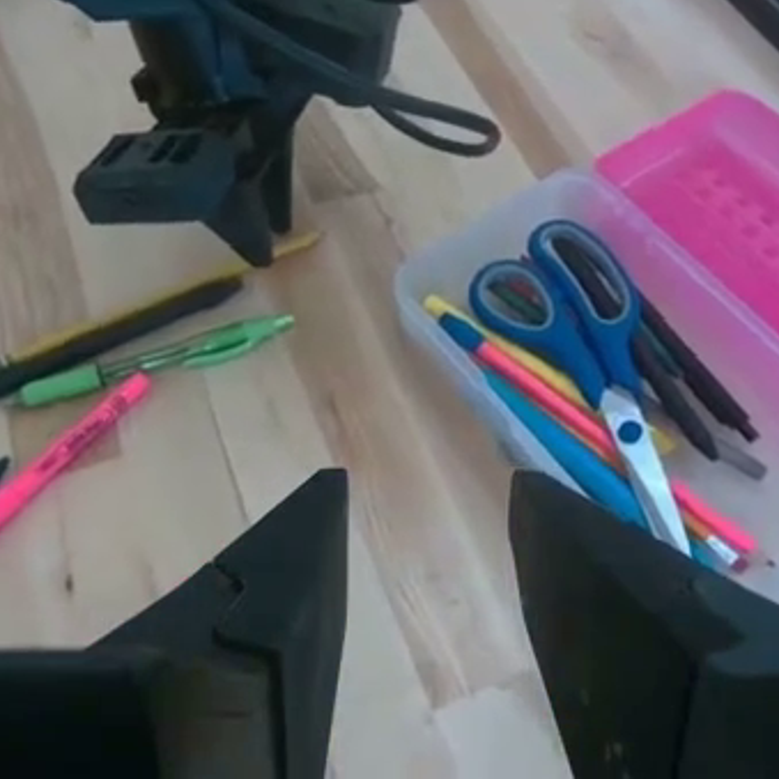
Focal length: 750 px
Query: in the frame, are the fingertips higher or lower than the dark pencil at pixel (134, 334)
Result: In the frame, the fingertips appear lower than the dark pencil at pixel (134, 334).
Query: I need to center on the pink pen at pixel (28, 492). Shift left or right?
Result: Left.
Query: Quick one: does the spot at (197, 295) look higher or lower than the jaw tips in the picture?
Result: The spot at (197, 295) is higher in the picture.
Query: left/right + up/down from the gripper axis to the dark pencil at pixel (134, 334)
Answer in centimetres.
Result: Move the gripper 12.2 cm to the left and 5.6 cm down.
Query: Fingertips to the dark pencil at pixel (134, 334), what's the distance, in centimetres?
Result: The gap is 28.5 cm.
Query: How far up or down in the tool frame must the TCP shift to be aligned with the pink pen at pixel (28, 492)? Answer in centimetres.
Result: In the tool frame, the vertical correction needed to align with the pink pen at pixel (28, 492) is 10.6 cm down.
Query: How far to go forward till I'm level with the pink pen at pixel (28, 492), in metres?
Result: It's 0.184 m.
